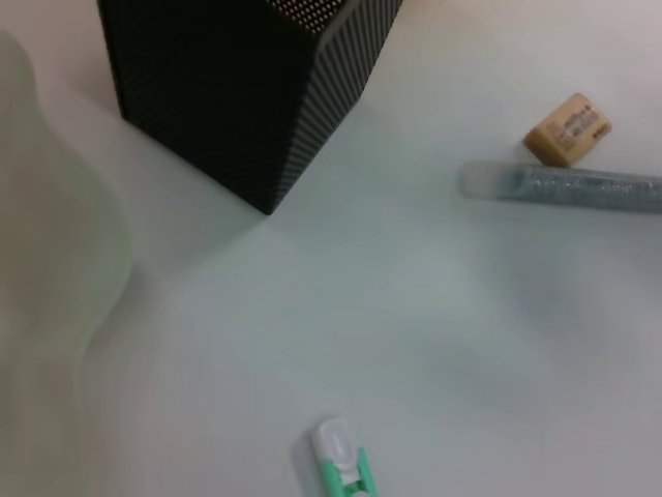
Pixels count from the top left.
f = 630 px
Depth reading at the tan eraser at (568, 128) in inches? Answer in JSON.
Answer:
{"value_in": 11}
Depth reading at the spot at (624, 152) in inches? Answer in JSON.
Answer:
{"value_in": 12}
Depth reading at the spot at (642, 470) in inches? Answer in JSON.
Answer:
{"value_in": 10}
